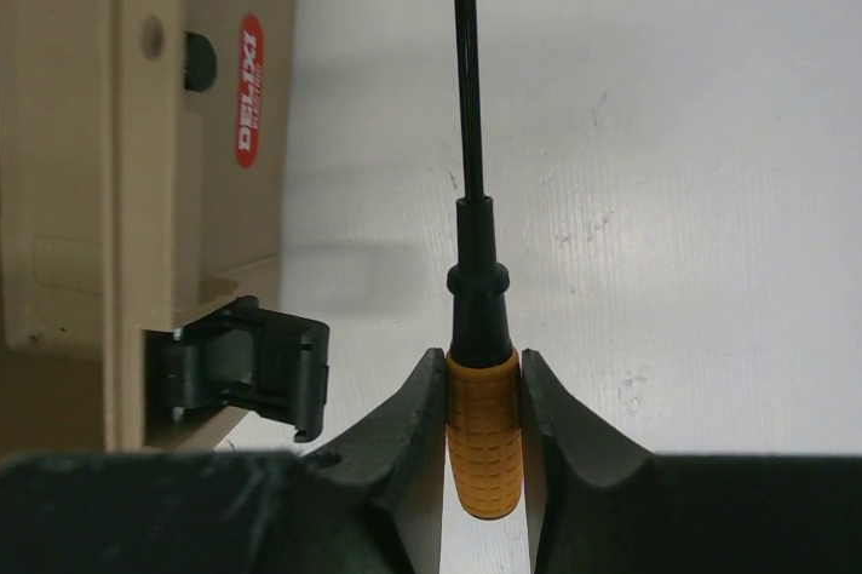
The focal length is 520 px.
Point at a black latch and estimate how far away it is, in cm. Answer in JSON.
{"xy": [242, 360], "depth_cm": 24.0}
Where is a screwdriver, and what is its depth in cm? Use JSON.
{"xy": [484, 438], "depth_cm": 14.1}
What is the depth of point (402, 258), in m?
0.36
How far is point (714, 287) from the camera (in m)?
0.36
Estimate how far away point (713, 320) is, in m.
0.36
